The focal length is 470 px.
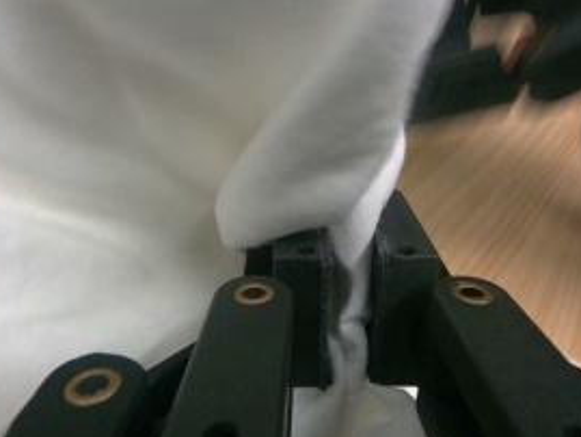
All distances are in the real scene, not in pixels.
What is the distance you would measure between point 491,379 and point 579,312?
0.18m

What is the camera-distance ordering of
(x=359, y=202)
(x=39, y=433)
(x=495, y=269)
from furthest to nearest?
(x=495, y=269), (x=359, y=202), (x=39, y=433)

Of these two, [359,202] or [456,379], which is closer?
[456,379]

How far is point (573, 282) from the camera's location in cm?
21.0

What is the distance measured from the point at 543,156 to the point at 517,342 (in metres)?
0.24

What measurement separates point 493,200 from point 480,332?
0.19 metres

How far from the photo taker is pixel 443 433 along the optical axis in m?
0.07

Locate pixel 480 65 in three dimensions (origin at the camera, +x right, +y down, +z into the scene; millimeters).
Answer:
(62, -49, 150)

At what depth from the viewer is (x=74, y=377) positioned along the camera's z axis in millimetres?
58

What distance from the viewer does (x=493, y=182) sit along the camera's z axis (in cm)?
24.1

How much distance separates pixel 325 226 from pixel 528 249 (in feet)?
0.54

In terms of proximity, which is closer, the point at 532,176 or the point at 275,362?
the point at 275,362

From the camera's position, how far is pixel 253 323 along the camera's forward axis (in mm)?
66

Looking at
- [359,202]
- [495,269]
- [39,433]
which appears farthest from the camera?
[495,269]

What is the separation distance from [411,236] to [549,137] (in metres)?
0.24

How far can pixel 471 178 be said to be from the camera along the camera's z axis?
240mm

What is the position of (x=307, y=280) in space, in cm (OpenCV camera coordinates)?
(0.3, 1.0, 8.1)

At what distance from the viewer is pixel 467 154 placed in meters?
0.25

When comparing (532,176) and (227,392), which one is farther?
(532,176)

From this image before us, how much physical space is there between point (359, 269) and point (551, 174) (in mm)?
212

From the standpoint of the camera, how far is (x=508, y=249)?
8.45 inches

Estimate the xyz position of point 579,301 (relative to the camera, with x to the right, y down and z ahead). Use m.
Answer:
(0.126, 0.036, 0.204)

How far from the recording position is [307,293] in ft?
0.27
